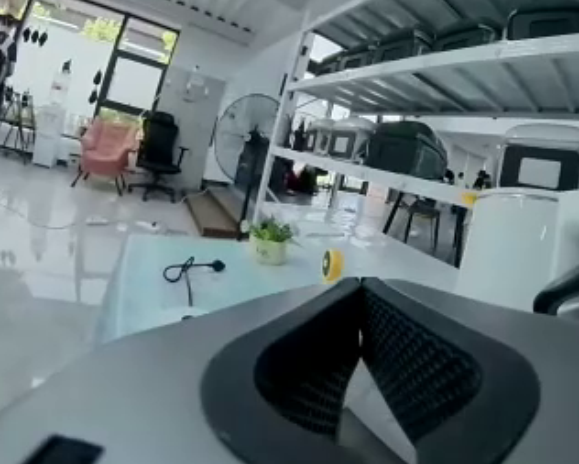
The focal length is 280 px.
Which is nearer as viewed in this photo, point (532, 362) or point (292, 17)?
point (532, 362)

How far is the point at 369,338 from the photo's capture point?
11.1 centimetres

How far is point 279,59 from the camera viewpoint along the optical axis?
425.5cm

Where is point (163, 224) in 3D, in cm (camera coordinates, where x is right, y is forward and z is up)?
(-130.5, 294.6, 3.1)

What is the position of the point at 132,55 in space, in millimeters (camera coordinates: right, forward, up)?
(-2616, 3626, 2500)

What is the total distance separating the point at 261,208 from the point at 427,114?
121.6 cm

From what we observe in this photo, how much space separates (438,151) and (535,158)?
50.4 centimetres

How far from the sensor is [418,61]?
0.754 m

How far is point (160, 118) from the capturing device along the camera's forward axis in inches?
141.60

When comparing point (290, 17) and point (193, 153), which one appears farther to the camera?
point (193, 153)

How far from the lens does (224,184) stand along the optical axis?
15.117 feet

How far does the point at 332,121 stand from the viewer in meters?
1.459

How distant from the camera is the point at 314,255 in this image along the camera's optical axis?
45.16 inches

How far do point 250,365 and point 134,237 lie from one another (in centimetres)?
101.1

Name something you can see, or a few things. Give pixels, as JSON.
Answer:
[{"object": "kettle", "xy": [539, 243]}]

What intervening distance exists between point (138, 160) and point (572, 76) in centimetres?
419.2

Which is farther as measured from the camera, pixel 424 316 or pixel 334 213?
pixel 334 213

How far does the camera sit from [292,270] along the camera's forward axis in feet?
3.211
